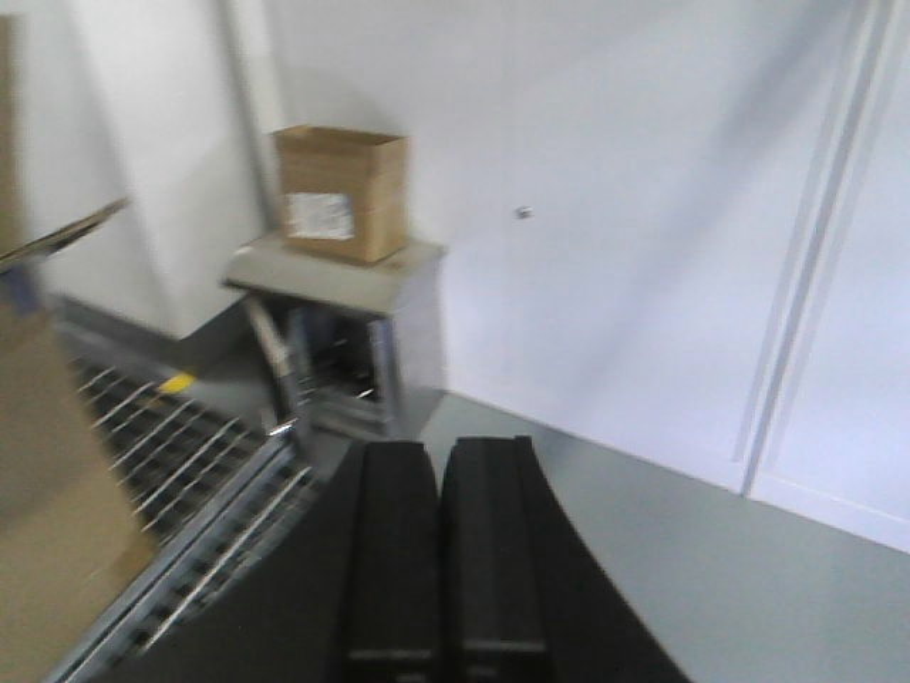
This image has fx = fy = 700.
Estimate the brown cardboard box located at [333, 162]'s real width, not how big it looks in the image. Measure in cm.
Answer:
Approximately 23.2 cm.
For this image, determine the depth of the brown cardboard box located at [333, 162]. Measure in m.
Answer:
I'd say 1.263 m.
